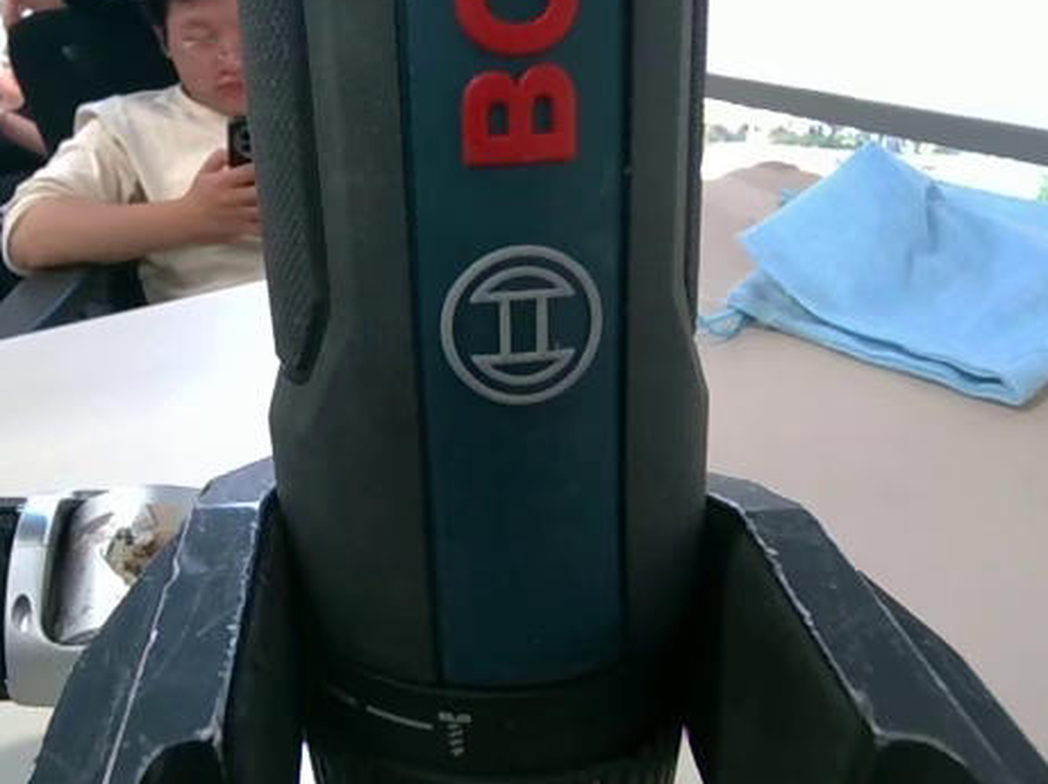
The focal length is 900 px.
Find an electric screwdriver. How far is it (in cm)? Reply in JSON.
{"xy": [476, 19], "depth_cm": 5.9}
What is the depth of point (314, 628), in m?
0.08
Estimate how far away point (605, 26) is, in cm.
6.0
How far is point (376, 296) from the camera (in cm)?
6.4
